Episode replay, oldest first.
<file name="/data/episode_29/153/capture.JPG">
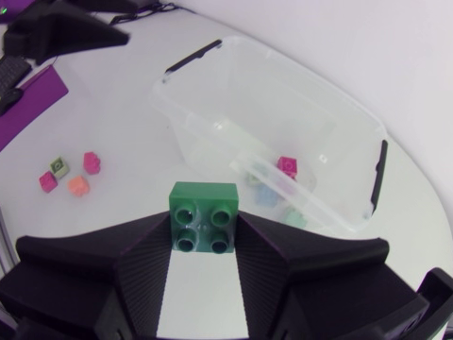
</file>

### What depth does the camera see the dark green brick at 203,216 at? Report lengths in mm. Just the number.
97

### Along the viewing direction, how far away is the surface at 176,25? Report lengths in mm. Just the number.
616

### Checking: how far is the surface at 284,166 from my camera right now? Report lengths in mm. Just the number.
375

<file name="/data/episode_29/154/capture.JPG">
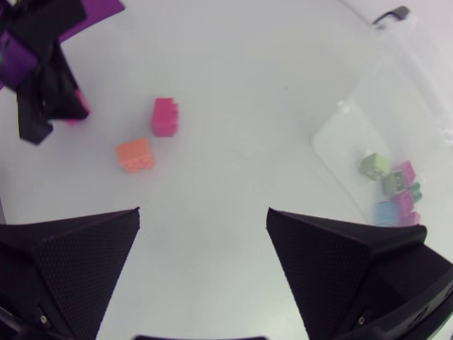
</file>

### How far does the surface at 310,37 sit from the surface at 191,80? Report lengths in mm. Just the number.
250

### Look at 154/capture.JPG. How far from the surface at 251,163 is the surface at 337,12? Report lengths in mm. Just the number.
492

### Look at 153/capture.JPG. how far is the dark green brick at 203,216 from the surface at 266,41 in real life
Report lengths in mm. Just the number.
686

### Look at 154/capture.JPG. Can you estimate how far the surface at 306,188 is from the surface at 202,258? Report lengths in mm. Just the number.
139

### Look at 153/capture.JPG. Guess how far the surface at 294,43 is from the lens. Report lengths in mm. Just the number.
548

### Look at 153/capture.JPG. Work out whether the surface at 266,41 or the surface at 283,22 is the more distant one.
surface at 266,41

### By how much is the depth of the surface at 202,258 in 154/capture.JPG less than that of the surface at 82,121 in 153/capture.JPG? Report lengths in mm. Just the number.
194

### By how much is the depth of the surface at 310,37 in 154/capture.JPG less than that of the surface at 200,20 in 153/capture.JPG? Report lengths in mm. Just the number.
331

